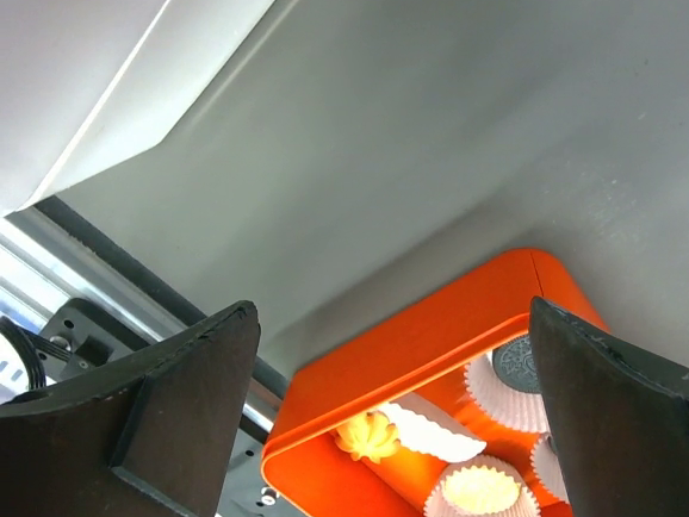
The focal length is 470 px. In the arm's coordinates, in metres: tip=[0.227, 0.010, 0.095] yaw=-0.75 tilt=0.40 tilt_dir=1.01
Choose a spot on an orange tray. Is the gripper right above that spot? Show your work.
Orange tray: at (420, 350)
Where the gripper would land: (406, 209)
Gap right in the image ≈ 0.009 m
Gap up in the image ≈ -0.053 m
Image right, in the arm's axes = (cos(yaw), sin(yaw)) = (cos(-0.75), sin(-0.75)) = (0.732, -0.682)
Image up, in the arm's axes = (-sin(yaw), cos(yaw)) = (0.682, 0.732)
Move = gap right × image right + gap up × image up = 0.009 × (0.732, -0.682) + (-0.053) × (0.682, 0.732) = (-0.030, -0.045) m
Target = tip + move = (0.227, 0.010) + (-0.030, -0.045) = (0.197, -0.035) m
Distance to move = √((-0.030)² + (-0.045)²) = 0.054 m
Lined up (within 0.02 m)? 0.054 ≥ 0.02, so no
